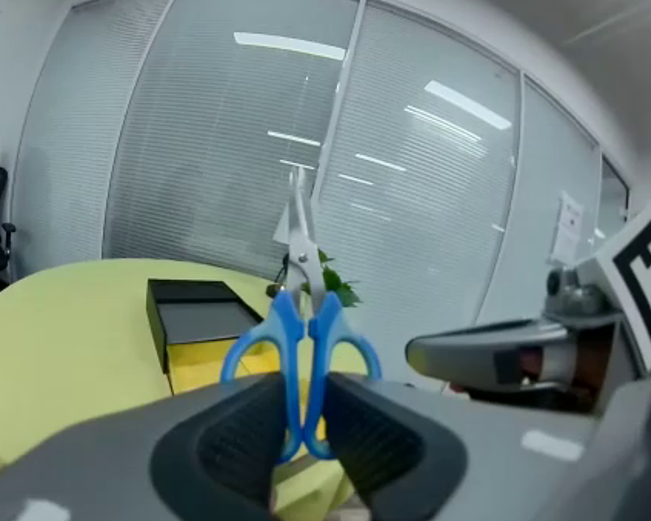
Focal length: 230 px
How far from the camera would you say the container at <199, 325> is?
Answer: About 384 mm from the camera.
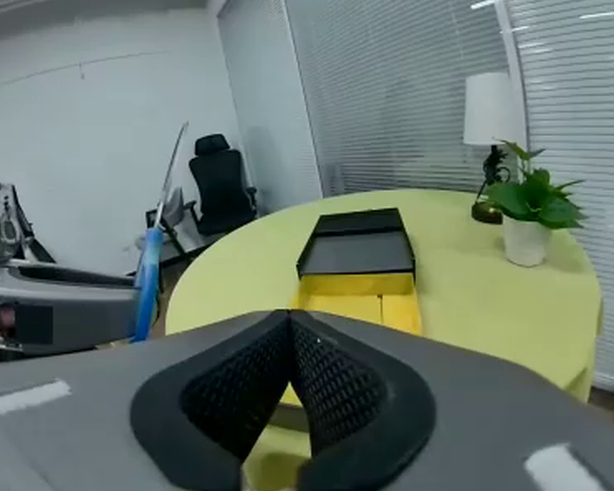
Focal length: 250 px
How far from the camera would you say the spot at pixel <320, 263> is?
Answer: About 477 mm from the camera.
